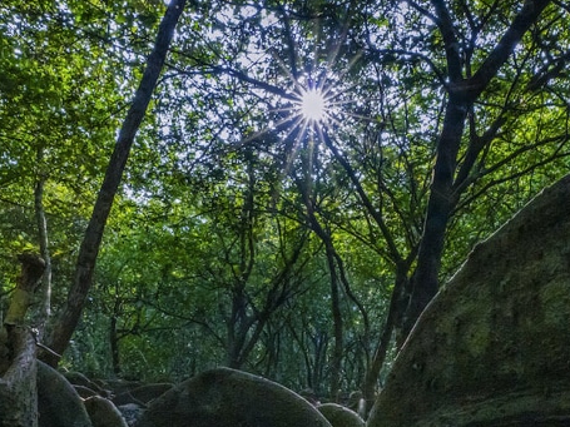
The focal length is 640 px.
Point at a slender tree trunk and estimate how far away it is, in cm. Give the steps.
Pixel: (437, 210)
Endpoints: (405, 338), (459, 100)
Span in pixels = sqrt((459 - 405)^2 + (338 - 100)^2) = 244 px
Actual span ≈ 120.0 cm
Depth = focal length * actual span / span in pixels = 640 * 120.0 / 244 = 314.8 cm
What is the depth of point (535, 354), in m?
1.50
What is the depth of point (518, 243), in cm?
158.4
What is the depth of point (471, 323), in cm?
161.8
